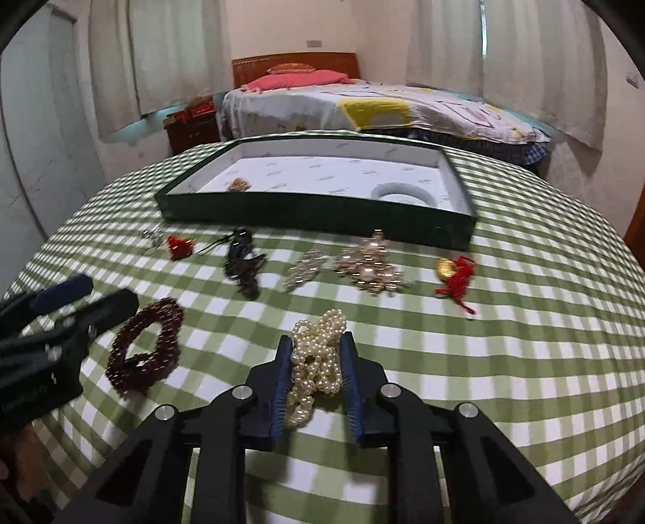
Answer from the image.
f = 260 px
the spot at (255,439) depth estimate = 5.5 cm
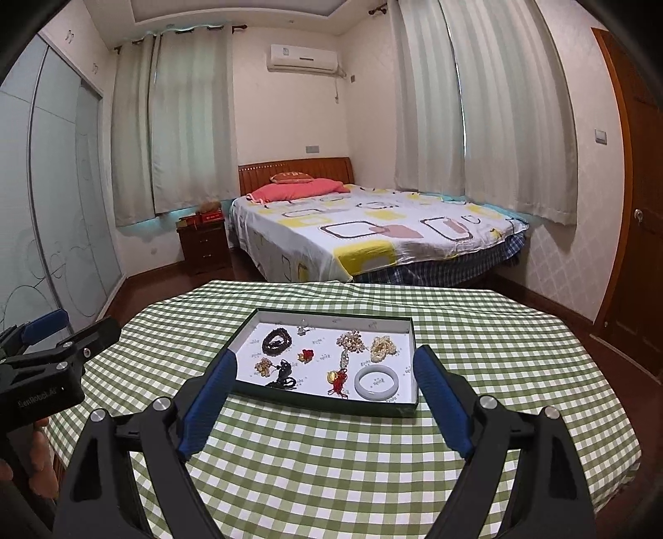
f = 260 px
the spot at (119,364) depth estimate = 40.6 cm
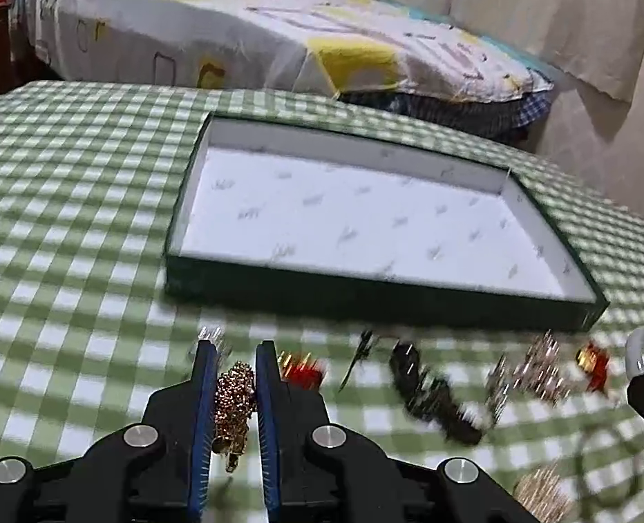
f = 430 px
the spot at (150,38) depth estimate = 81.0 cm
